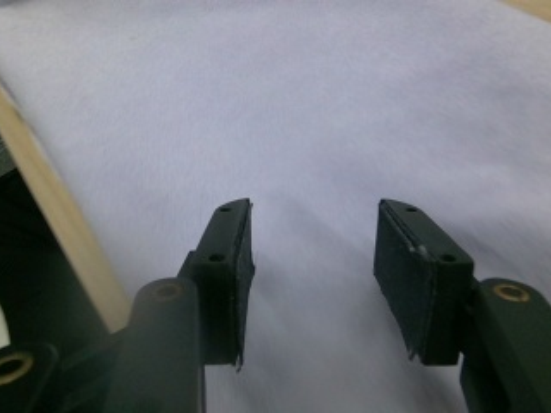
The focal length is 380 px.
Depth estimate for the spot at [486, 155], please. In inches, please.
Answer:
Maybe 5.8 inches.
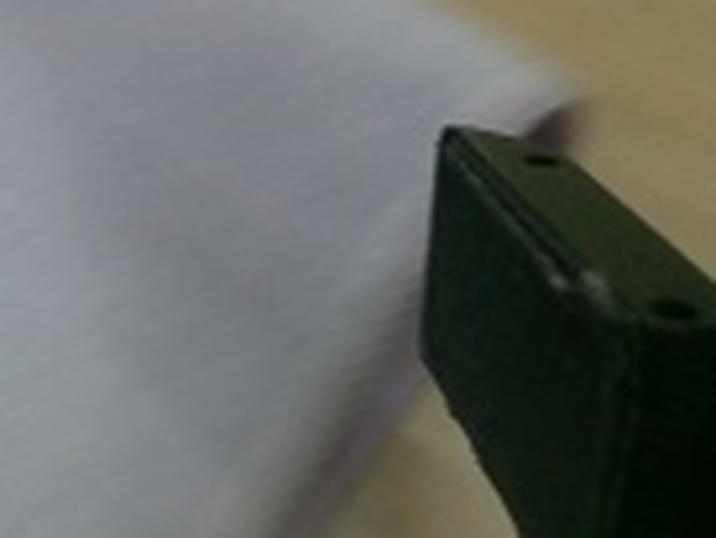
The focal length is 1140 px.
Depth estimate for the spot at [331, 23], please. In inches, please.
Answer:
Maybe 6.6 inches.
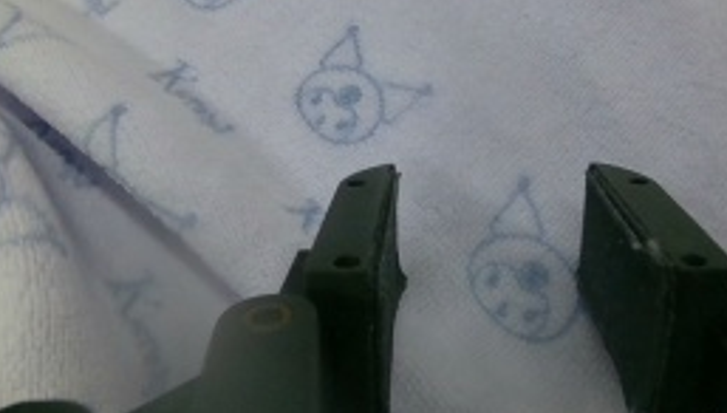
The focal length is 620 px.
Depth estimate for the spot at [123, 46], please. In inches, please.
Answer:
Maybe 6.8 inches.
